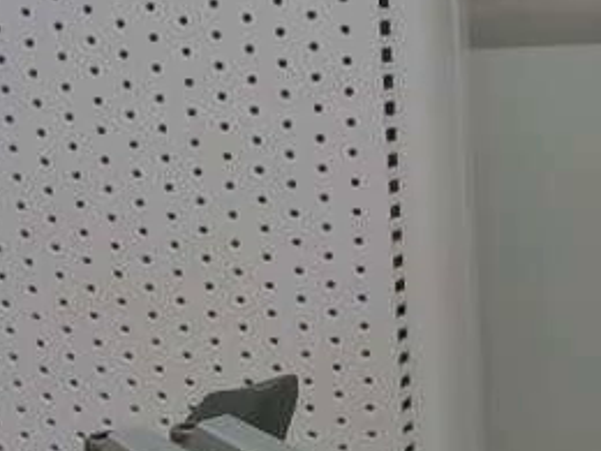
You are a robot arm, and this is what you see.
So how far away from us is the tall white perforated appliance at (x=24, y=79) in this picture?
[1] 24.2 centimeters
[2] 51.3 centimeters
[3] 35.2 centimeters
2
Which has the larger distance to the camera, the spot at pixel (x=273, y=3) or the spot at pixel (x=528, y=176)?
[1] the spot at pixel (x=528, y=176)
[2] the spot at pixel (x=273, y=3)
1
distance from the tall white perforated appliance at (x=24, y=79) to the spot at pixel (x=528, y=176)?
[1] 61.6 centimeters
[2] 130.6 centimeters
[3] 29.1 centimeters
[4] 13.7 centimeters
1
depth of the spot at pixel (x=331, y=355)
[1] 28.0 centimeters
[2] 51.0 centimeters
2
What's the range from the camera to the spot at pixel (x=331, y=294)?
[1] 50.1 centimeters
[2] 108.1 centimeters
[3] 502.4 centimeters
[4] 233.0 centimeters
1
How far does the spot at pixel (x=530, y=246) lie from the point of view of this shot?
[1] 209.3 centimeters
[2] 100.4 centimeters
2
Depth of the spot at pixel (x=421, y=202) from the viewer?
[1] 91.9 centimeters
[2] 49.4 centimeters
2
